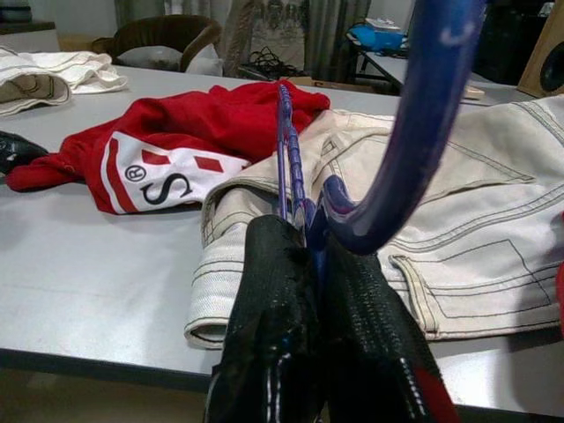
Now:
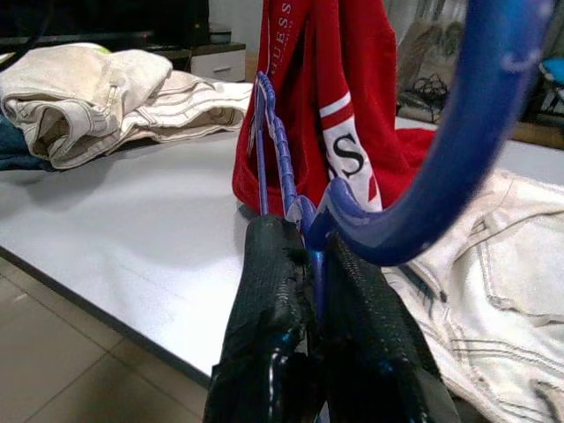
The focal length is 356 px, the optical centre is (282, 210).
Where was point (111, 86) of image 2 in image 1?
out of view
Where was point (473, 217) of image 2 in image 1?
[322, 138]
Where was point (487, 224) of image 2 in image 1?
[334, 144]
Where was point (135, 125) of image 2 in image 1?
out of view
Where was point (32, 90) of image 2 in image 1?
out of view
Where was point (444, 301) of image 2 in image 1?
hidden
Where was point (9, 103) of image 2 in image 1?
out of view
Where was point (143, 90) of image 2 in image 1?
out of view
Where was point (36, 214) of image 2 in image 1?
out of view
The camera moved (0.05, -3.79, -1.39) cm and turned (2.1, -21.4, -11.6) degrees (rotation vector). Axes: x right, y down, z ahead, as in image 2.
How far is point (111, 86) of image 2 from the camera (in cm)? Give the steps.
In image 1: out of view, so can't triangulate
Depth ≈ 53.6 cm
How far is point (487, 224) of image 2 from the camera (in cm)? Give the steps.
In image 1: (334, 144)
Lens distortion: small
Corrected for the turn = (334, 144) rotated by (-2.1, 21.4, 11.6) degrees = (497, 177)
Shift in y = 177 - 224 = -47 px
Pixels from centre = 177 - 210 = -33 px
Depth = (focal length × move down - pixels from centre × move ahead) / shift = (356 × (-3.79) - (-33) × (-1.39)) / (-47) = (-1349.24 - 45.87) / (-47) = -1395.11 / (-47) = 29.7 cm
